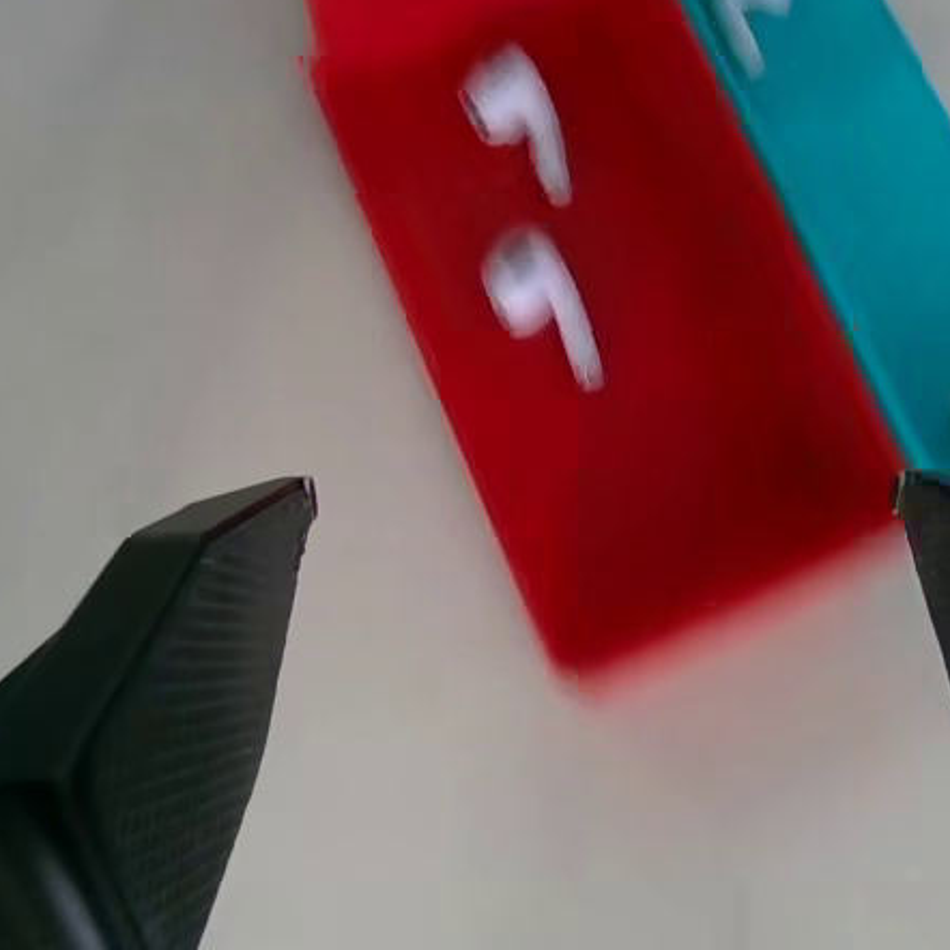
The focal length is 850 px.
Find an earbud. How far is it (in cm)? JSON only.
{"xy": [527, 282], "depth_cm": 26.1}
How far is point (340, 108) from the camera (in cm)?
27.8
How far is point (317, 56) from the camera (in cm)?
28.3
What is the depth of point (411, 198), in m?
0.276
